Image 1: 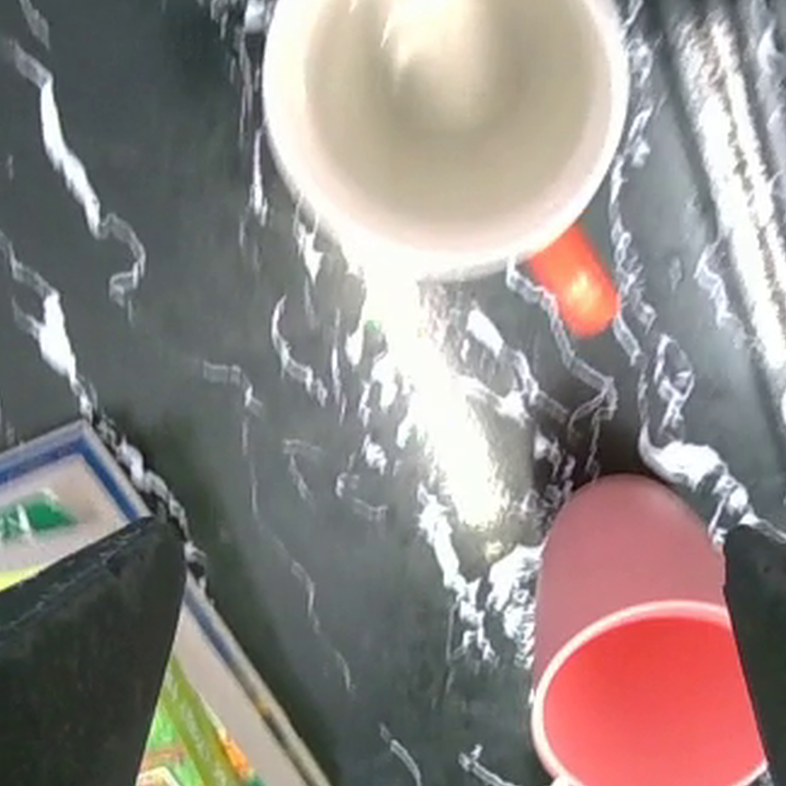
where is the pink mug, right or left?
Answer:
right
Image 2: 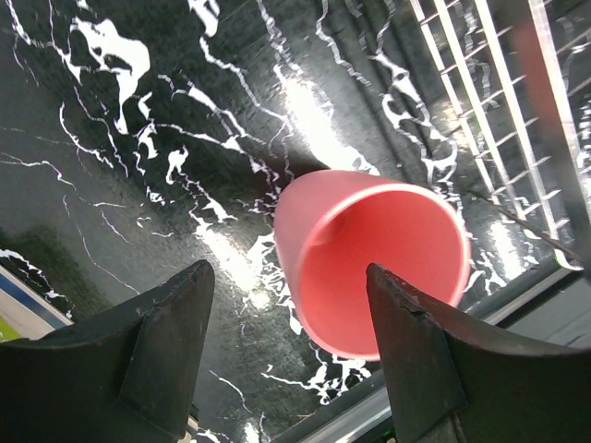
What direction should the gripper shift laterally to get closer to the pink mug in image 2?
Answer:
right
